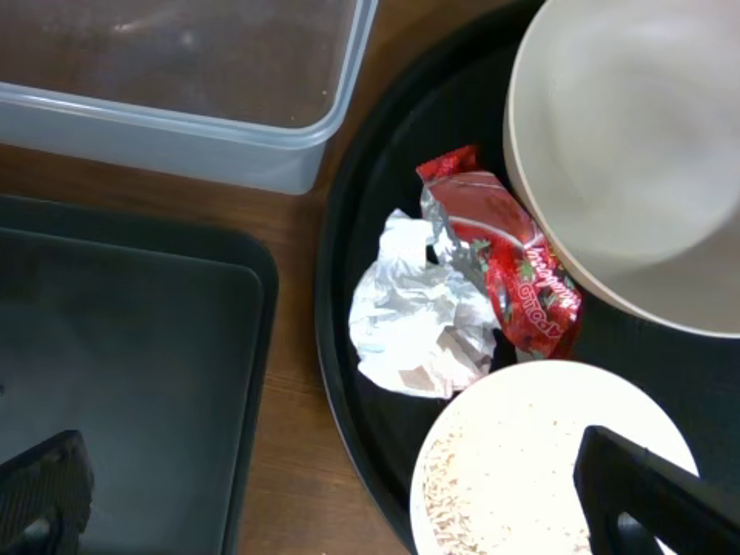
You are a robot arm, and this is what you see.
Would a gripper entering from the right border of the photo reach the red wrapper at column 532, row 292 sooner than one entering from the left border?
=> yes
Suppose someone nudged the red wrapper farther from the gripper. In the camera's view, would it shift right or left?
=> right
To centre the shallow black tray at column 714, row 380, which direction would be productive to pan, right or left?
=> right
